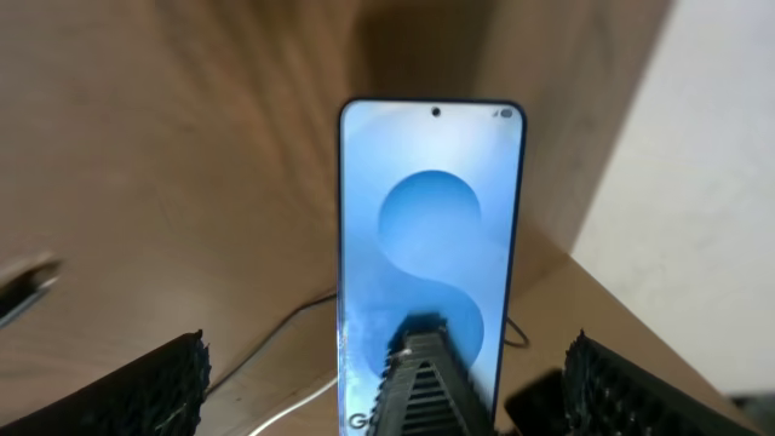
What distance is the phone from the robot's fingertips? approx. 6.3 centimetres
